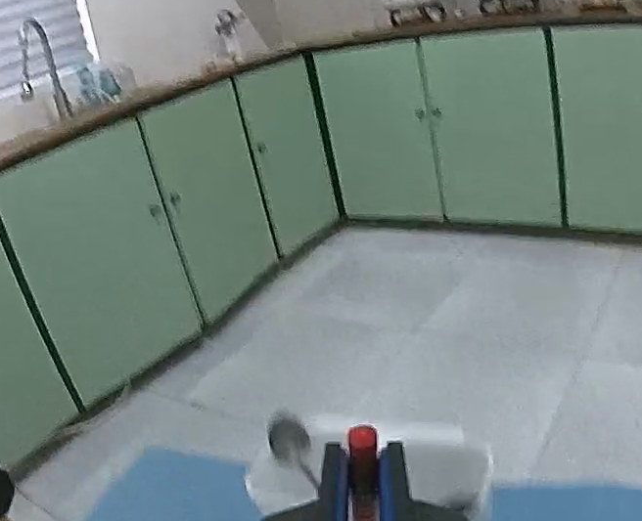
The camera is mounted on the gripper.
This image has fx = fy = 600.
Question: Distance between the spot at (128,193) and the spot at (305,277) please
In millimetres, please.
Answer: 774

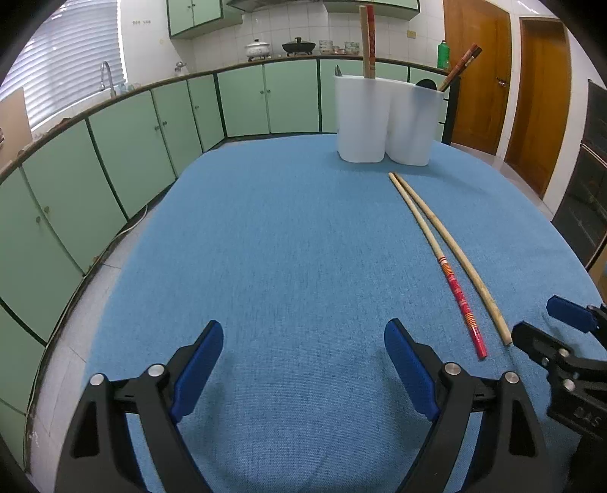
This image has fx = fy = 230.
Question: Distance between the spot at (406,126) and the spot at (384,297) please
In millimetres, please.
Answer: 247

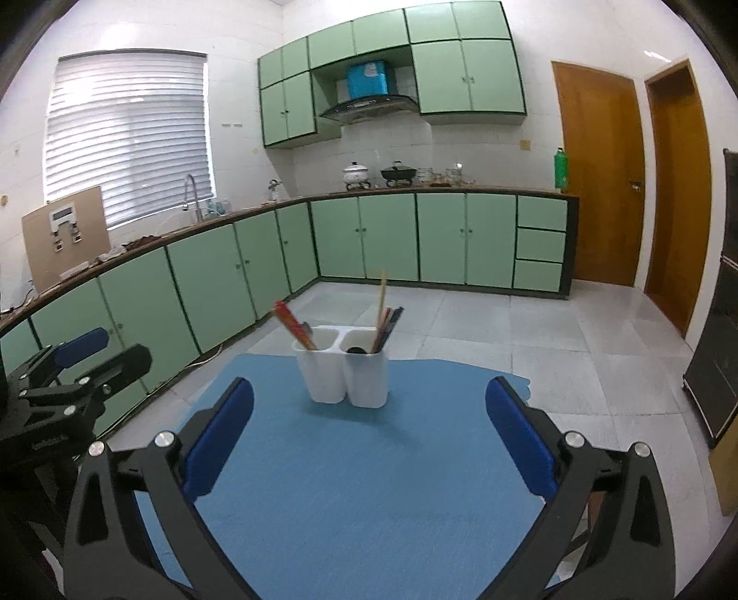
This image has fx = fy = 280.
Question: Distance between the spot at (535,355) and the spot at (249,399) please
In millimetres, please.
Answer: 1513

